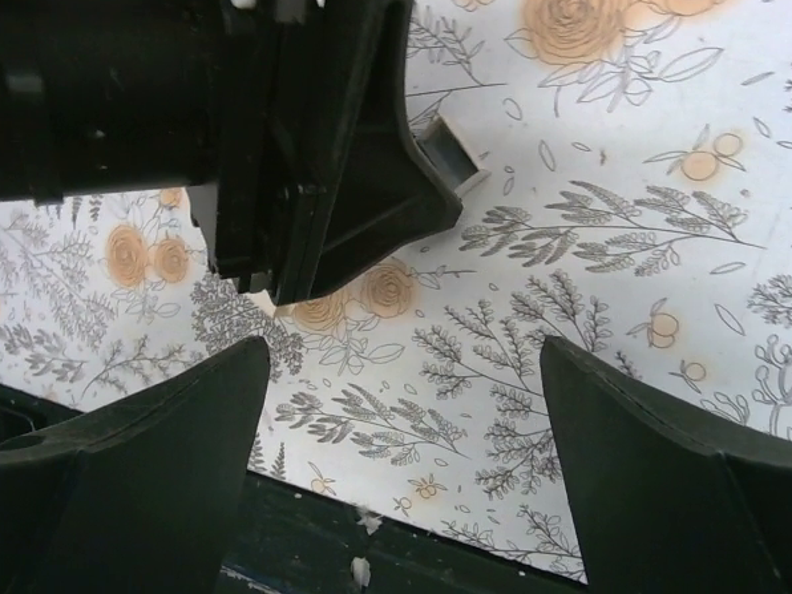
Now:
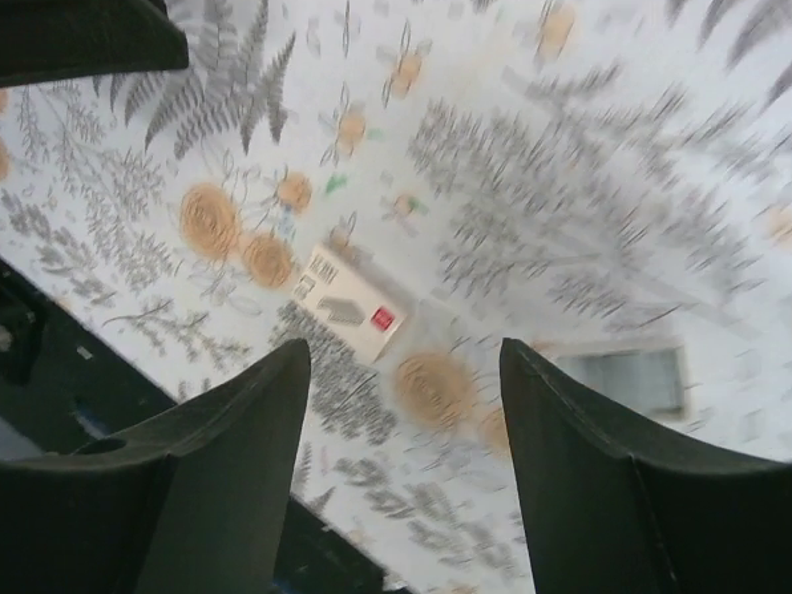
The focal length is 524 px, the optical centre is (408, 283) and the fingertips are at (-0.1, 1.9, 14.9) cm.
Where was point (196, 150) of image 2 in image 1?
[104, 206]
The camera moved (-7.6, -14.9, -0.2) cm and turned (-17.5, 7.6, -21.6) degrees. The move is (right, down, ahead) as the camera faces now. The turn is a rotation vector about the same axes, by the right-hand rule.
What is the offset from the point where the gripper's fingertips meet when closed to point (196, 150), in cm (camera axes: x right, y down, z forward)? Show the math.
Same point in image 1: (104, 206)
Lens distortion: small
Corrected for the turn = (104, 206) rotated by (17.5, -7.6, 21.6) degrees = (48, -140)
Disparity in y = -140 - 150 = -290 px
Pixels from centre = -140 - 283 = -423 px
Depth = (focal length * move down - pixels from centre * move ahead) / disparity = (524 * (-14.9) - (-423) * (-0.2)) / (-290) = (-7807.6 - 84.6) / (-290) = -7892.2 / (-290) = 27.2 cm
Right of the camera = (x - centre x) * depth / focal length = (196 - 408) * 27.2 / 524 = -11.0 cm
Down from the camera = (y - centre y) * depth / focal length = (150 - 283) * 27.2 / 524 = -6.9 cm
From the fingertips = (right, down, depth) - fingertips = (-11.0, -6.9, 27.2) - (-0.1, 1.9, 14.9) = (-10.9, -8.8, 12.3) cm
Between the fingers? no
